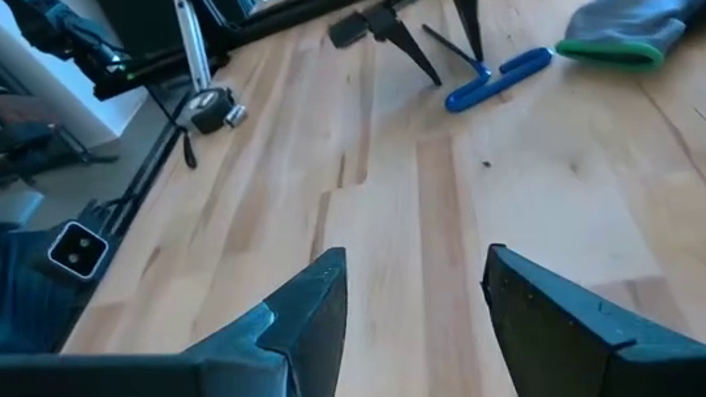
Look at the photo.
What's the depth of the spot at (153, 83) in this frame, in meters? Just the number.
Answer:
0.771
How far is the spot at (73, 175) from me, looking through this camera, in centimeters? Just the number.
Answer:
270.8
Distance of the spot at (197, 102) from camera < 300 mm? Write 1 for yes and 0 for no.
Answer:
0
